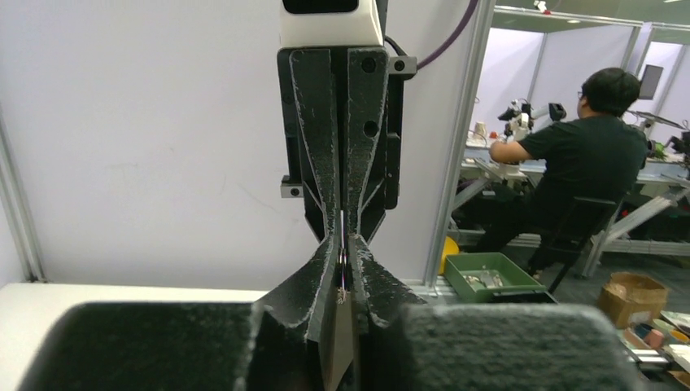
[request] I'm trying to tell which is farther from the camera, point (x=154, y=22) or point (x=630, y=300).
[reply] Point (x=630, y=300).
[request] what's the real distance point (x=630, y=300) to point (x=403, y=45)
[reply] 8 feet.
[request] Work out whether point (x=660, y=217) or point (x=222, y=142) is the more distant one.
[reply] Point (x=660, y=217).
